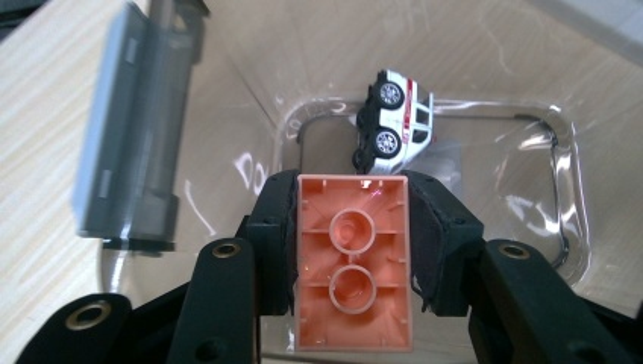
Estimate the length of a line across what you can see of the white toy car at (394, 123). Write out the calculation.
Physical size ≈ 4.9 cm
Opposite edges: (356, 120), (432, 126)
Size in pixels = √((432 - 356)² + (126 - 120)²) = 76 px
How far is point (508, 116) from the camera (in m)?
0.223
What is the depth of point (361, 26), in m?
0.250
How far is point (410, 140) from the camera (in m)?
0.182
